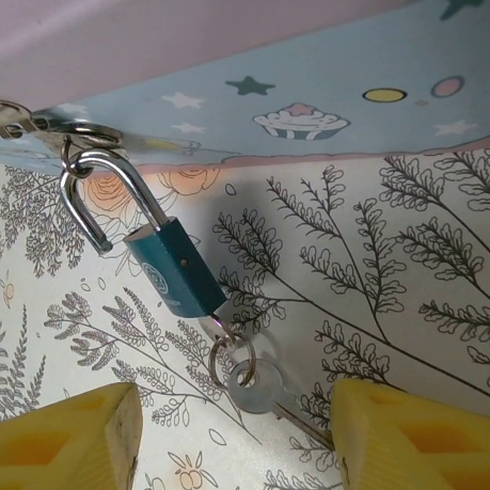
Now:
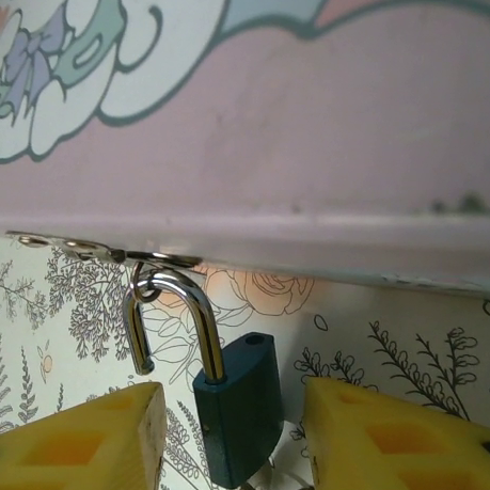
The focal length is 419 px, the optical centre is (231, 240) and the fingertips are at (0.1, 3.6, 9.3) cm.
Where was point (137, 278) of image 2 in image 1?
[67, 160]
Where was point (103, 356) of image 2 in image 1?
[57, 269]
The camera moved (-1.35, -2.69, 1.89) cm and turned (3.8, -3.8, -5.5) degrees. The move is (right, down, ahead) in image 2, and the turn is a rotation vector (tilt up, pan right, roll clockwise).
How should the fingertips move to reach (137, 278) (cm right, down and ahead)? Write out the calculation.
Same point in image 1: (67, 160)
Lens distortion: small
With the camera's turn undone = (67, 160) rotated by (-3.8, 3.8, 5.5) degrees = (107, 176)
Parallax in y = 176 - 278 = -102 px
Pixels from centre = 176 - 240 = -64 px
Depth = (focal length × move down - pixels from centre × move ahead) / parallax = (419 × (-2.69) - (-64) × 1.89) / (-102) = (-1127.11 - (-120.96)) / (-102) = -1006.15 / (-102) = 9.9 cm
Right of the camera = (x - centre x) × depth / focal length = (137 - 231) × 9.9 / 419 = -2.2 cm
Down from the camera = (y - centre y) × depth / focal length = (278 - 240) × 9.9 / 419 = 0.9 cm
From the fingertips = (right, down, depth) - fingertips = (-2.2, 0.9, 9.9) - (0.1, 3.6, 9.3) = (-2.3, -2.7, 0.6) cm
Would closing now pinch that exact spot? no
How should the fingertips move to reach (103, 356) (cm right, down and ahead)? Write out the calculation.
Same point in image 1: (57, 269)
Lens distortion: small
With the camera's turn undone = (57, 269) rotated by (-3.8, 3.8, 5.5) degrees = (85, 281)
Parallax in y = 281 - 356 = -75 px
Pixels from centre = 281 - 240 = 41 px
Depth = (focal length × move down - pixels from centre × move ahead) / parallax = (419 × (-2.69) - 41 × 1.89) / (-75) = (-1127.11 - 77.49) / (-75) = -1204.6 / (-75) = 16.1 cm
Right of the camera = (x - centre x) × depth / focal length = (103 - 231) × 16.1 / 419 = -4.9 cm
Down from the camera = (y - centre y) × depth / focal length = (356 - 240) × 16.1 / 419 = 4.5 cm
From the fingertips = (right, down, depth) - fingertips = (-4.9, 4.5, 16.1) - (0.1, 3.6, 9.3) = (-5.0, 0.9, 6.8) cm
Would closing now pinch that exact spot? no
